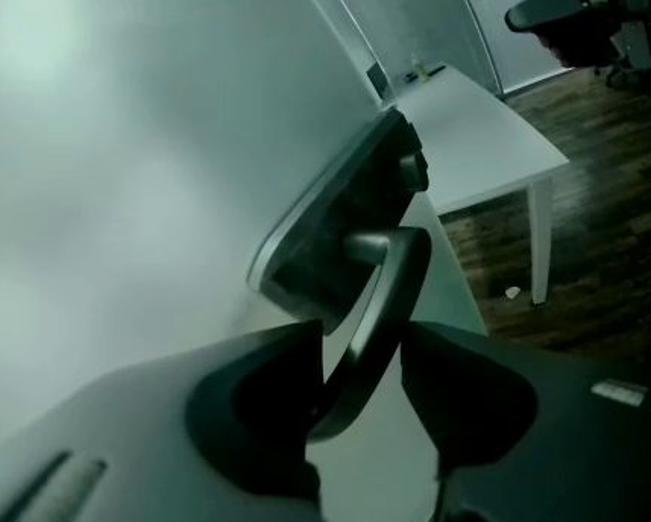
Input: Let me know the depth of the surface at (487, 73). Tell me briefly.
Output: The distance between the lens and the surface at (487, 73) is 149.1 cm.
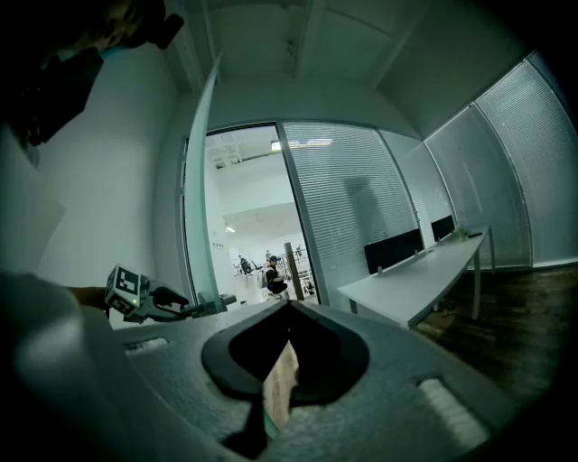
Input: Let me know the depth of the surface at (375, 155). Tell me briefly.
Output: The distance between the lens and the surface at (375, 155) is 119.9 cm.
